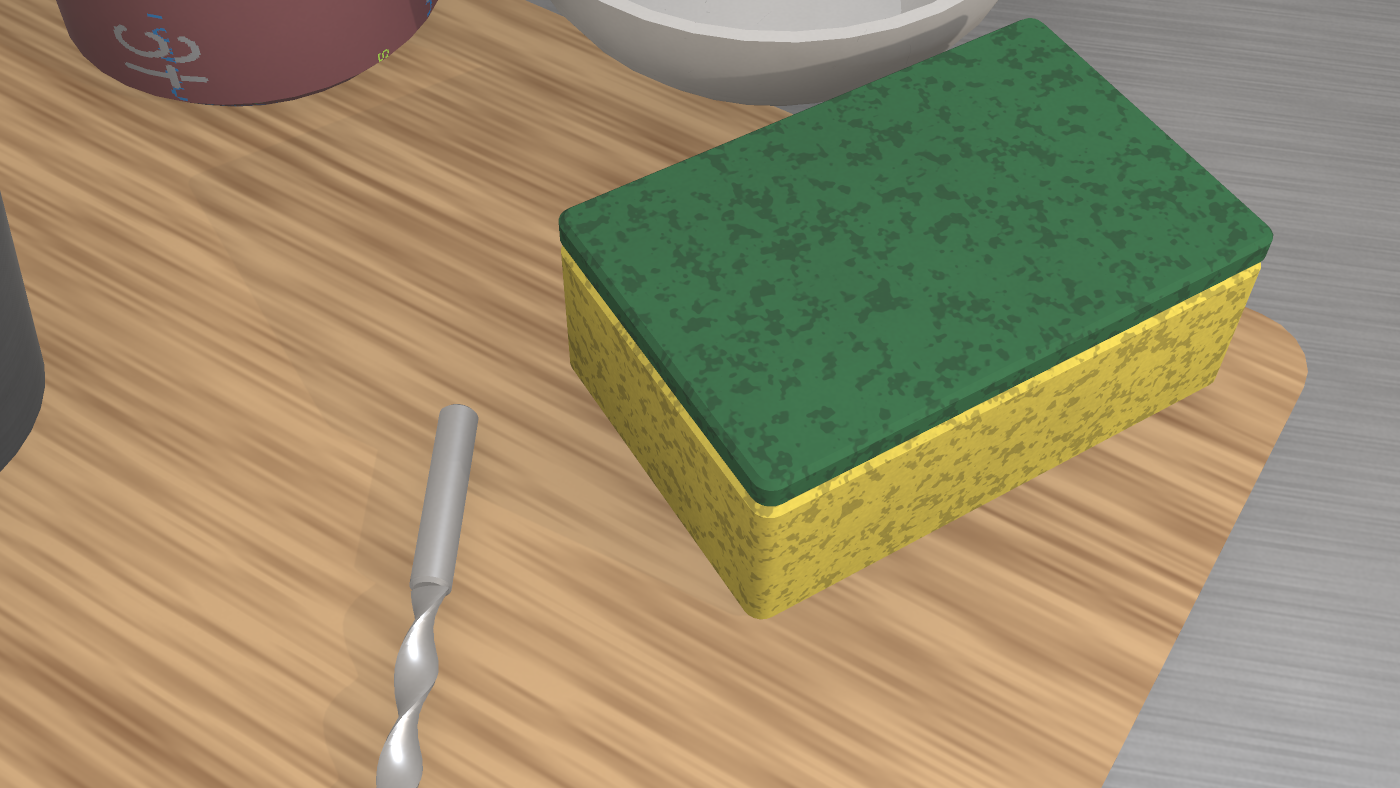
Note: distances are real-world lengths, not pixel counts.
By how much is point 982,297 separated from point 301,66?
150mm

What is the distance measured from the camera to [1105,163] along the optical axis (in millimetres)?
275

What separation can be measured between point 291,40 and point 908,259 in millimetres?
136

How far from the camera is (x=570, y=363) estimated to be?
295mm

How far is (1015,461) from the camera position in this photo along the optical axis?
272mm

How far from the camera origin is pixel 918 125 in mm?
280

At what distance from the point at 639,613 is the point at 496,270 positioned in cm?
7.9

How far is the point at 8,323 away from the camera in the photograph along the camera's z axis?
0.269 meters

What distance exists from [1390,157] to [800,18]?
0.405 feet

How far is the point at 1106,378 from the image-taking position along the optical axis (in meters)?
0.268

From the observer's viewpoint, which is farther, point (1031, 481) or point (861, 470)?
point (1031, 481)

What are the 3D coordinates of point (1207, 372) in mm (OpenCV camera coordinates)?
(89, -4, 289)

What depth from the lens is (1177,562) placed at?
27.3cm

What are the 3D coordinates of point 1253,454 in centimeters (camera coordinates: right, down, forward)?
(9.6, 1.0, 28.7)

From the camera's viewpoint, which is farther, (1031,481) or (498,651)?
(1031,481)

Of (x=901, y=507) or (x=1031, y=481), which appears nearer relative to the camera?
(x=901, y=507)

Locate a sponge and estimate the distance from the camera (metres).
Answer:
(901,305), 0.255 metres

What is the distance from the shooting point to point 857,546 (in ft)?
0.861
